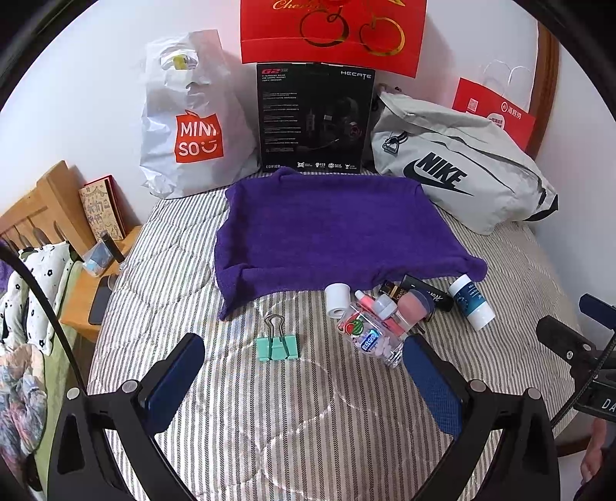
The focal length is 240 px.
- Can you tell if the spot at pixel column 421, row 220 is closer to the camera than the spot at pixel column 361, row 425? Reply YES or NO.
- NO
- In terms of distance to the camera, which is greater: the spot at pixel column 265, row 302 or the spot at pixel column 253, row 168? Reply in plain English.
- Comparing the spot at pixel column 253, row 168 and the spot at pixel column 265, row 302, the more distant object is the spot at pixel column 253, row 168.
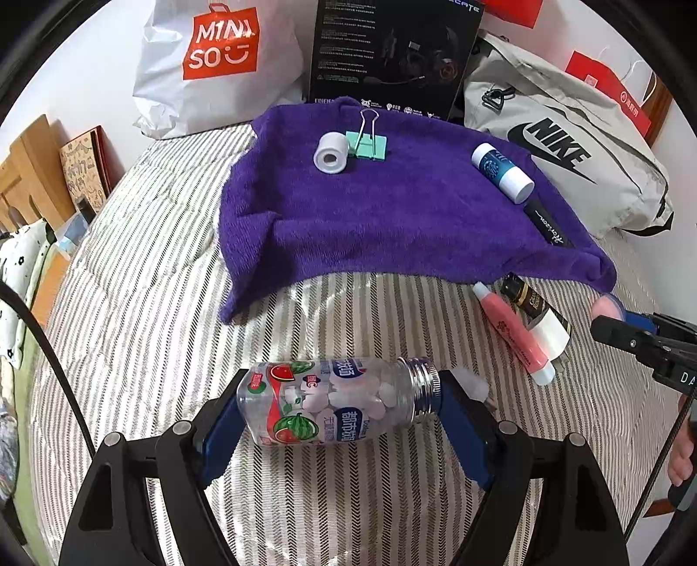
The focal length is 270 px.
- Can you tell if the spot at pixel column 252, row 326 is closer to the camera than the spot at pixel column 378, row 471? Reply YES or NO.
- NO
- In terms of distance to the camera, which is greater: the spot at pixel column 316, row 334 or the spot at pixel column 258, row 430? Reply in plain English.
- Comparing the spot at pixel column 258, row 430 and the spot at pixel column 316, row 334, the more distant object is the spot at pixel column 316, row 334.
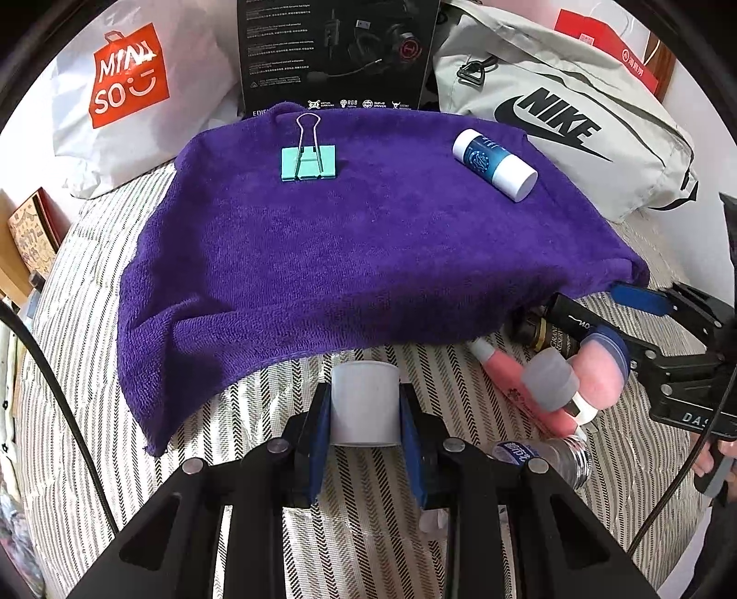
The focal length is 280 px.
- Can you tell if the spot at pixel column 383, row 560 is closer to the camera than the spot at pixel column 153, row 244? Reply YES or NO.
- YES
- In terms of distance to the camera, which is greater: the spot at pixel column 465, row 119 or the spot at pixel column 413, row 465? Reply in plain English.
- Comparing the spot at pixel column 413, row 465 and the spot at pixel column 465, row 119, the more distant object is the spot at pixel column 465, row 119.
